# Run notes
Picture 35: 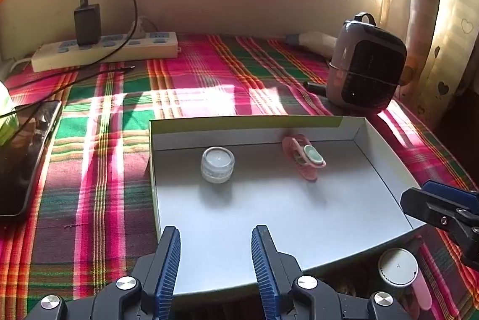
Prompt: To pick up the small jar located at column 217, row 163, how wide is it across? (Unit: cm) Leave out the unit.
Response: 2.7

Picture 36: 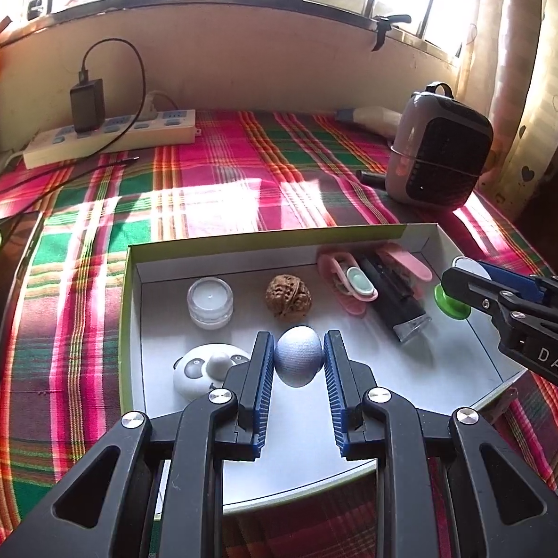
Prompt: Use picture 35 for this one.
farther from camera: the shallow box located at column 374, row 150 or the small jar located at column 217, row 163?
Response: shallow box

